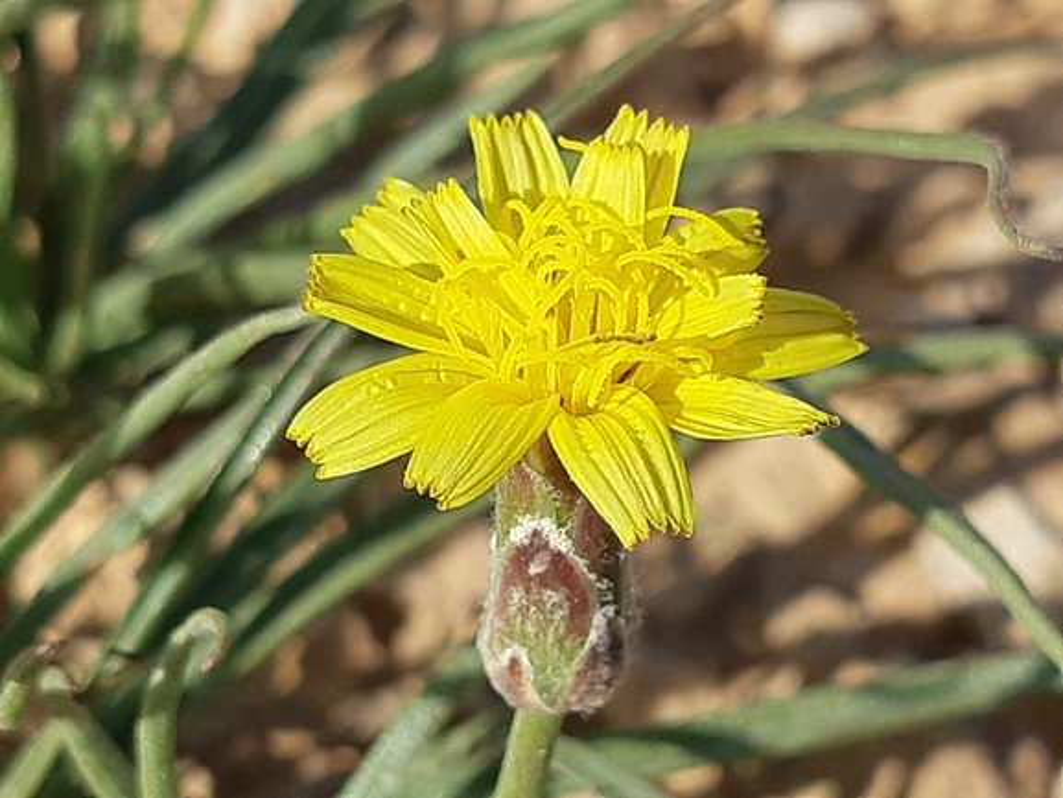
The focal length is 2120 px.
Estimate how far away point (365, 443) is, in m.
0.126
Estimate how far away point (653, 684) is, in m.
0.179
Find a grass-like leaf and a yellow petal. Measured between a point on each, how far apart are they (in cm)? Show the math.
Grass-like leaf: at (225, 491), depth: about 14.5 cm
Yellow petal: at (374, 411), depth: about 12.6 cm
Difference in the image plane: about 1.3 cm
Depth difference = 14.5 - 12.6 = 1.9 cm
Distance = sqrt(difference in the image plane^2 + depth difference^2) = sqrt(1.3^2 + 1.9^2) = 2.3 cm
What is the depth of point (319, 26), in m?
0.191
